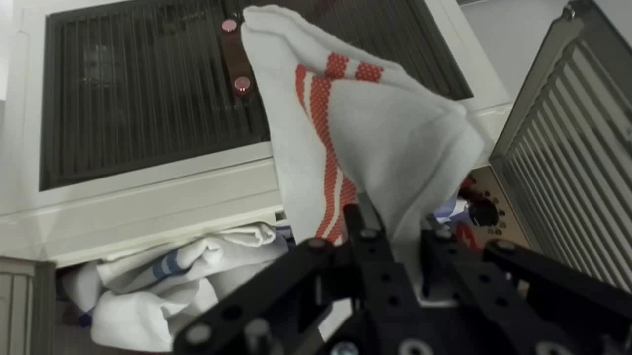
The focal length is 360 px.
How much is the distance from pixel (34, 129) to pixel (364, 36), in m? 0.320
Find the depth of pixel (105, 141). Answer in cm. 31.8
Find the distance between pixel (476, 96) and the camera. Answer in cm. 33.6
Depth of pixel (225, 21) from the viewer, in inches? 14.3
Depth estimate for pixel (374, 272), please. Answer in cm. 10.0
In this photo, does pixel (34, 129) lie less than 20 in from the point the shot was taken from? yes
